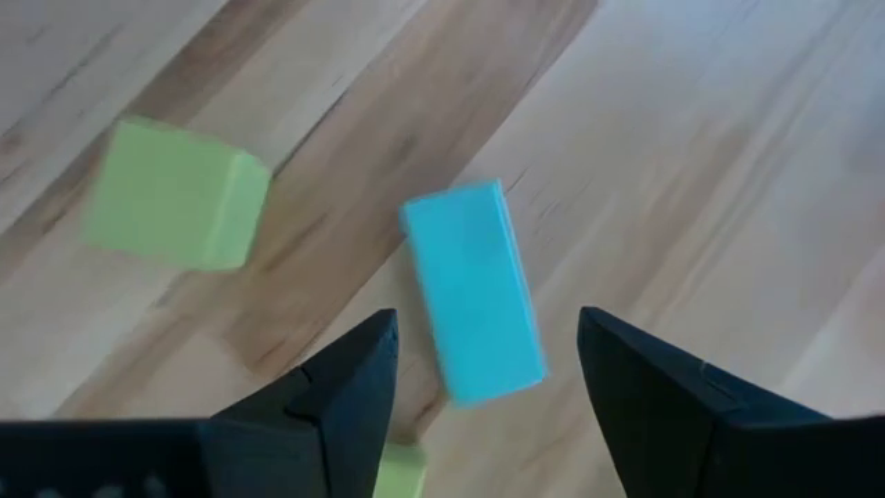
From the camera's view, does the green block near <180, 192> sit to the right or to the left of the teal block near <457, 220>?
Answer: Left
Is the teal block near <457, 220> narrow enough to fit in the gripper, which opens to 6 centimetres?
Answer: Yes
